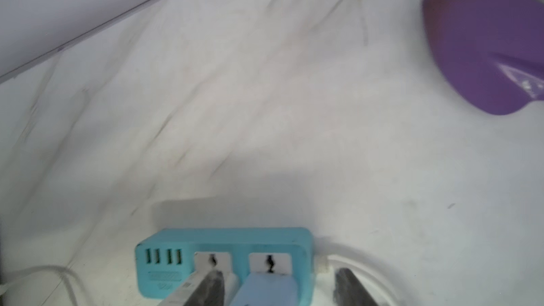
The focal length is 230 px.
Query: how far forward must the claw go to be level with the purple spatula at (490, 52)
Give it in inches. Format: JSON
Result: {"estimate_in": 4.0}
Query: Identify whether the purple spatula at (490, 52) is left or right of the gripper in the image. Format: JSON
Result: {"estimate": "right"}
